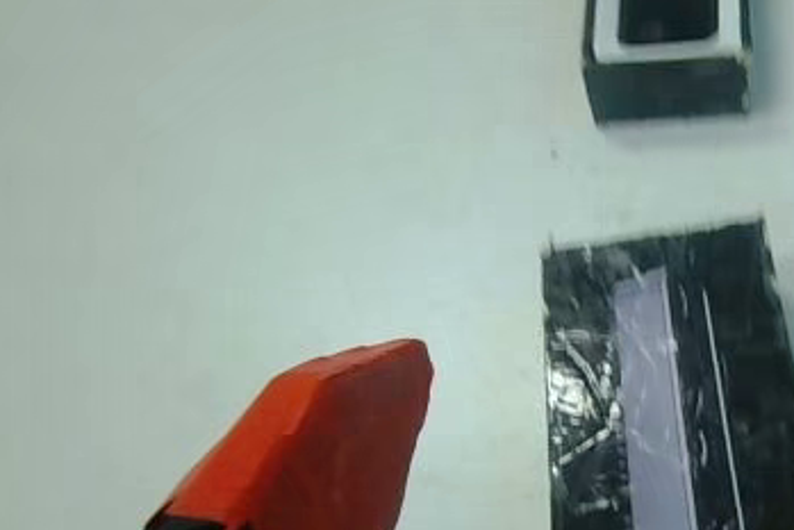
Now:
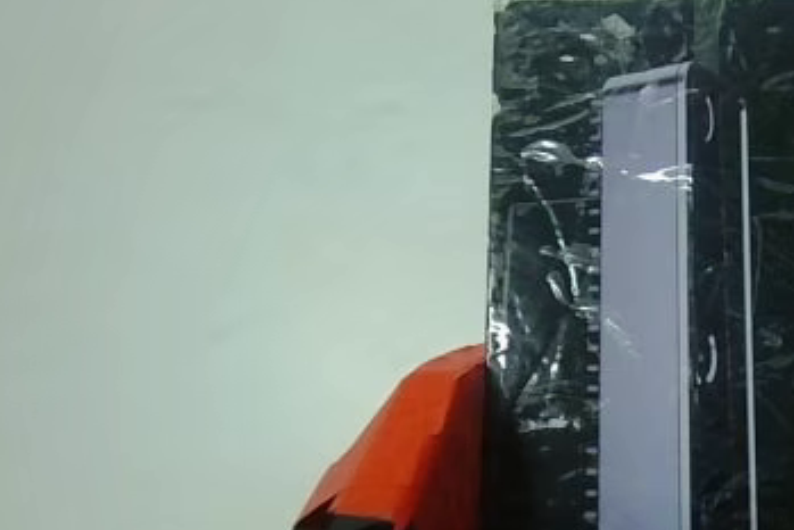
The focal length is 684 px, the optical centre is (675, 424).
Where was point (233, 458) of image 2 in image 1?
[303, 214]
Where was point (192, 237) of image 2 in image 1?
[213, 89]
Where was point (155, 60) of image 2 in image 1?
out of view
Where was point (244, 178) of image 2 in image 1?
[232, 39]
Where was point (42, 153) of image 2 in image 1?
[74, 64]
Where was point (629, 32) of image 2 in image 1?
moved
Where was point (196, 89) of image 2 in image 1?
out of view
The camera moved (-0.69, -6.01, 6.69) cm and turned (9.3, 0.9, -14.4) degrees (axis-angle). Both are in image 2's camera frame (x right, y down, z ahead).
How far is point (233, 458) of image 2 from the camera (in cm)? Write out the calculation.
Match in image 1: (303, 214)
Lens distortion: small
Corrected for the turn = (303, 214) rotated by (-9.3, -0.9, 14.4) degrees = (355, 246)
Shift in y = 246 - 458 = -212 px
Pixels from centre = 246 - 424 = -178 px
Depth = (focal length * move down - pixels from centre * move ahead) / shift = (684 * (-6.01) - (-178) * 6.69) / (-212) = (-4110.84 - (-1190.82)) / (-212) = -2920.02 / (-212) = 13.8 cm
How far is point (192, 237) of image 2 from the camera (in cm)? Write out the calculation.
Match in image 1: (213, 89)
Lens distortion: small
Corrected for the turn = (213, 89) rotated by (-9.3, -0.9, 14.4) degrees = (311, 118)
Shift in x = 311 - 192 = 119 px
Pixels from centre = 311 - 675 = -364 px
Depth = (focal length * move right - pixels from centre * move ahead) / shift = (684 * (-0.69) - (-364) * 6.69) / 119 = (-471.96 - (-2435.16)) / 119 = 1963.2 / 119 = 16.5 cm
